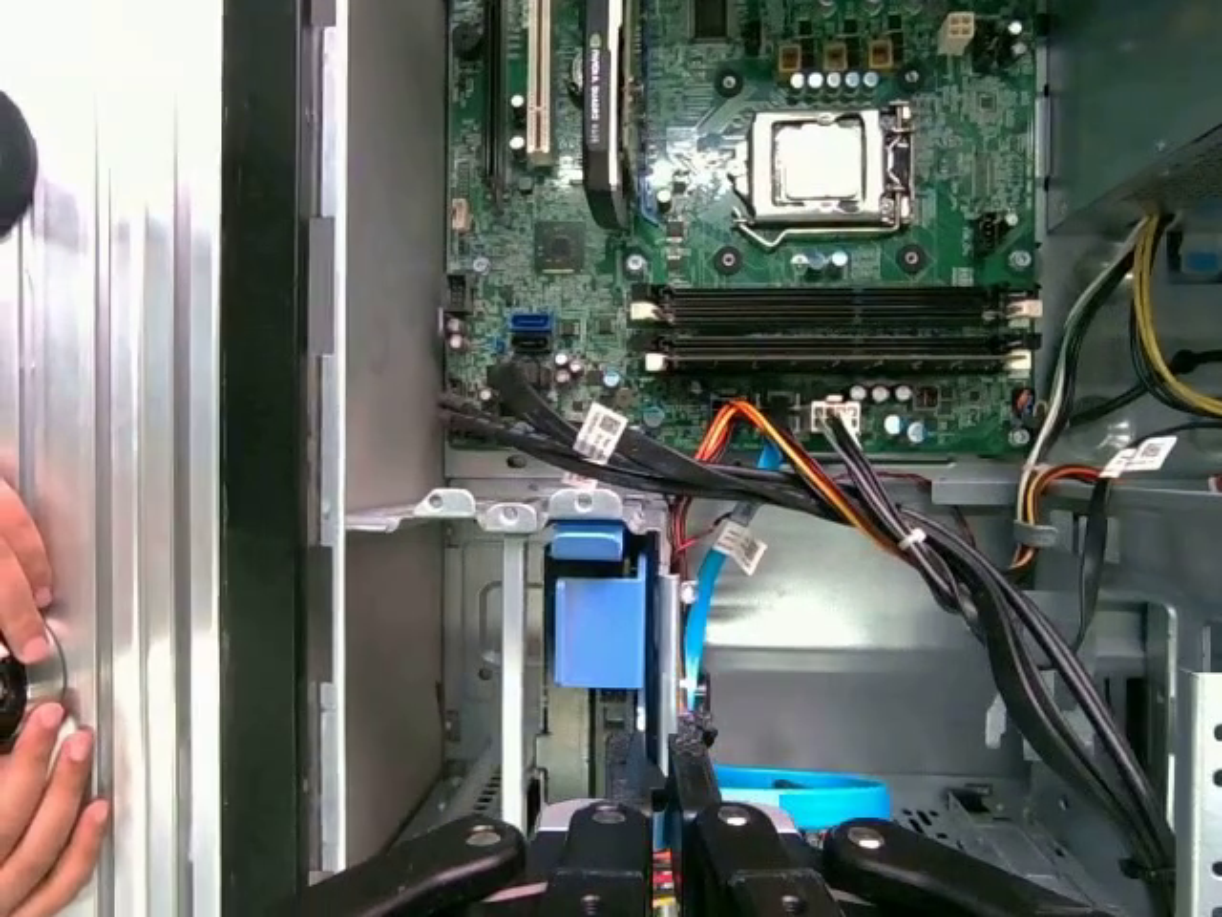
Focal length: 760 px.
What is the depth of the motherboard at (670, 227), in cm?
31.4
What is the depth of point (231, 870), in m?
0.17
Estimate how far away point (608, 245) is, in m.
0.32
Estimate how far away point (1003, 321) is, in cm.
30.0
